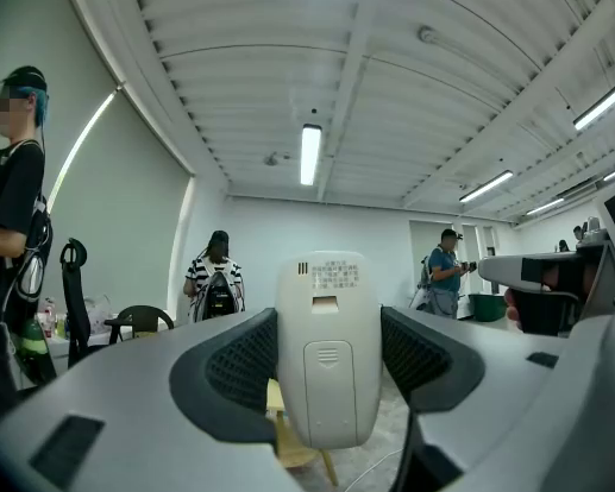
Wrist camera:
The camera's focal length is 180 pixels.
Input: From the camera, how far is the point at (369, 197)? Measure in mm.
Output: Looks like 4019 mm.
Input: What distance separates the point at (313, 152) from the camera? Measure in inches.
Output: Somewhere near 81.0 in.
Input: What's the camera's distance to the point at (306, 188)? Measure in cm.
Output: The camera is 392.9 cm from the point at (306, 188).
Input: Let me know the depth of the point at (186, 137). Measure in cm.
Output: About 211.2 cm.
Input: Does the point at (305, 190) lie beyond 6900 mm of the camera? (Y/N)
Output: N.
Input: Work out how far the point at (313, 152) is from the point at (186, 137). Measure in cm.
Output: It comes to 189.9 cm.
